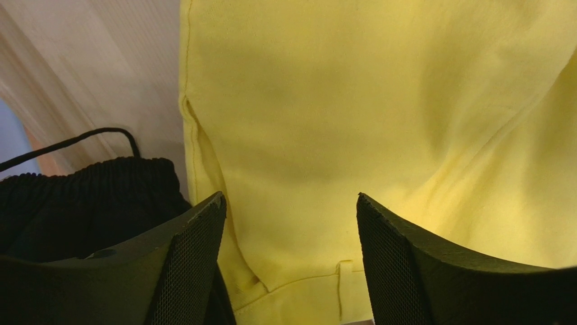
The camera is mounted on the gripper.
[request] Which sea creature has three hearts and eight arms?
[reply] An octopus
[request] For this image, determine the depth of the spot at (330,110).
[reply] about 201 millimeters
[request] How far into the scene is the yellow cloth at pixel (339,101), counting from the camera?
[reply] about 200 millimeters
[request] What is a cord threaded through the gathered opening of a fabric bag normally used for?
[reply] Pulling the bag closed
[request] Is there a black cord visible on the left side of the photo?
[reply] Yes, a black cord curves above the gathered black fabric on the left.
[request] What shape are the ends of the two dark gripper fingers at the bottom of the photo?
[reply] Tapered, narrowing to a tip
